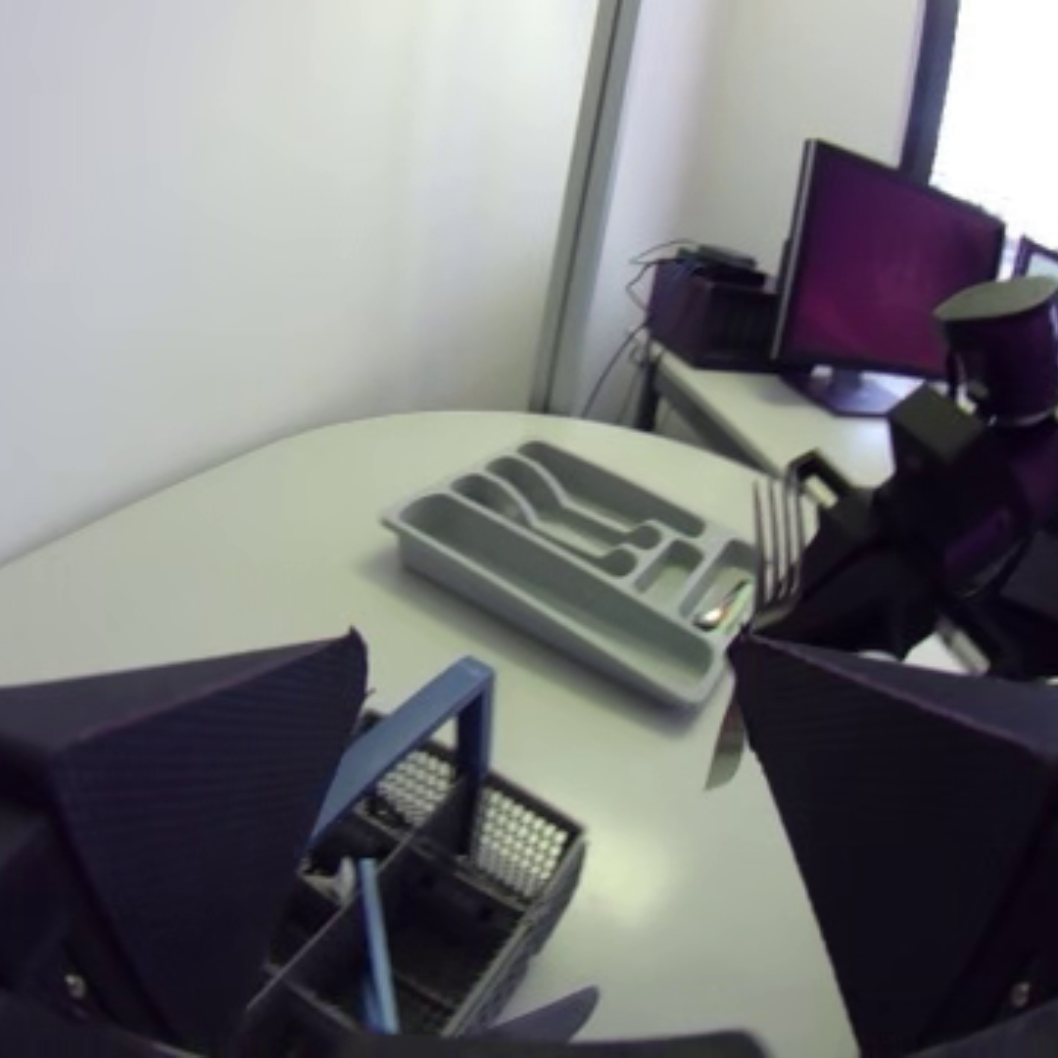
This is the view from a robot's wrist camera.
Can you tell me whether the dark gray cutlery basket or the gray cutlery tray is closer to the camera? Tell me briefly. The dark gray cutlery basket is closer.
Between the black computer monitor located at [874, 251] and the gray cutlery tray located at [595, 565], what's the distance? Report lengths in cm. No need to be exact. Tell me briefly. The distance is about 98 cm.
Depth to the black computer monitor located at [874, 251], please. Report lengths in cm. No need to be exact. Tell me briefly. The black computer monitor located at [874, 251] sits about 120 cm away.
